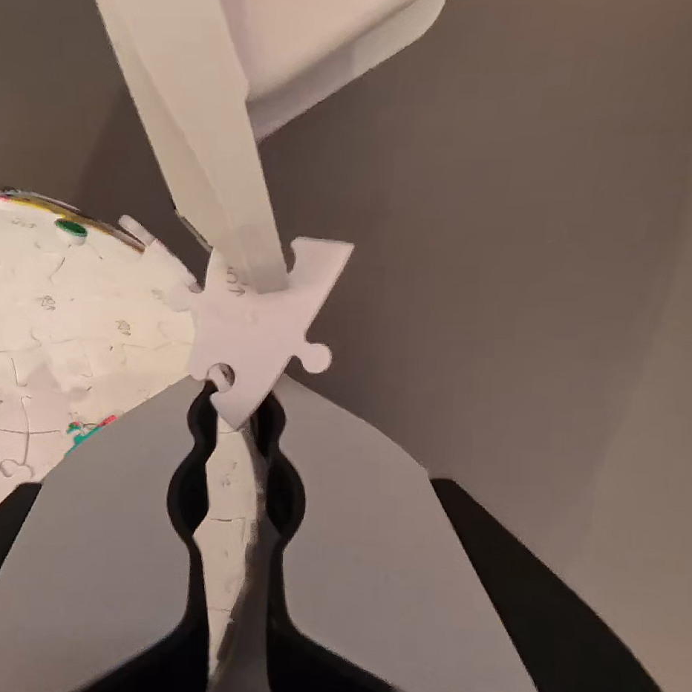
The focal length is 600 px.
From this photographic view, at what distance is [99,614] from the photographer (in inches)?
2.60

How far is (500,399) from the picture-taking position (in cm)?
18.4

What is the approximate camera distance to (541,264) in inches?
7.84

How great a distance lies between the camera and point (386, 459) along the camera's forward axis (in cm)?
10.2

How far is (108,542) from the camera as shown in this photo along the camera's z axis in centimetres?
7.7

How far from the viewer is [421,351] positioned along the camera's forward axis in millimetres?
192

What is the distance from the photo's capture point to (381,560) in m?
0.080

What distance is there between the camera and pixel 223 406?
0.119m

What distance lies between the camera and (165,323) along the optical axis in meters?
0.150
